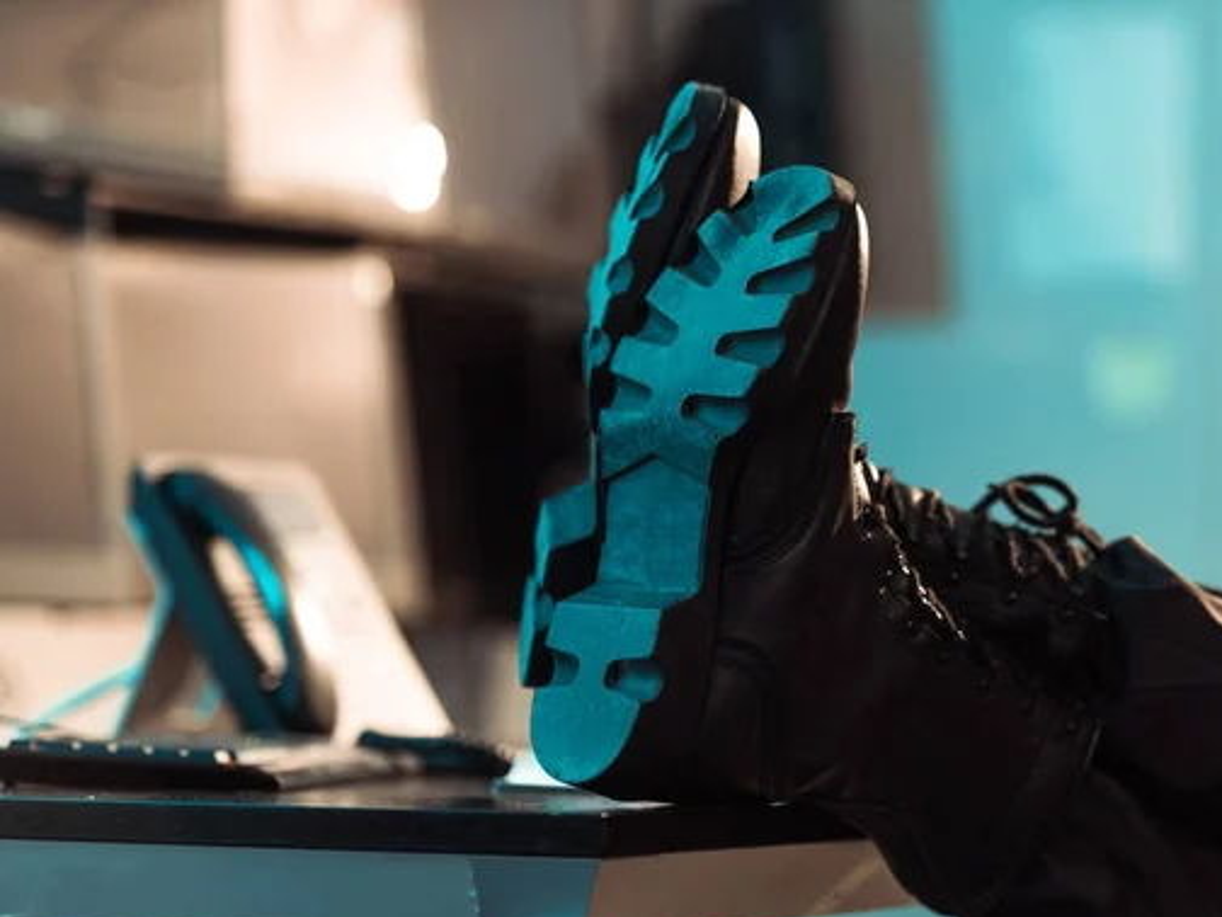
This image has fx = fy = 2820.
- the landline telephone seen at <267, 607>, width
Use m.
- Width-wise, the landline telephone seen at <267, 607> comes in at 0.182m.
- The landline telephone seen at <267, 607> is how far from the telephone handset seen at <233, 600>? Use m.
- The actual distance between the telephone handset seen at <233, 600> and the landline telephone seen at <267, 607> is close to 0.030m.
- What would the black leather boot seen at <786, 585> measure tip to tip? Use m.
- The longest visible dimension of the black leather boot seen at <786, 585> is 0.294m.
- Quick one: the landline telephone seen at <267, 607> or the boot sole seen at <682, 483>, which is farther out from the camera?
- Ranking the boot sole seen at <682, 483> and the landline telephone seen at <267, 607> by depth, the farther comes out as the landline telephone.
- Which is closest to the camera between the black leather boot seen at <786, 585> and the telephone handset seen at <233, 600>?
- Looking at the black leather boot seen at <786, 585> and the telephone handset seen at <233, 600>, the camera sits closer to the black leather boot.
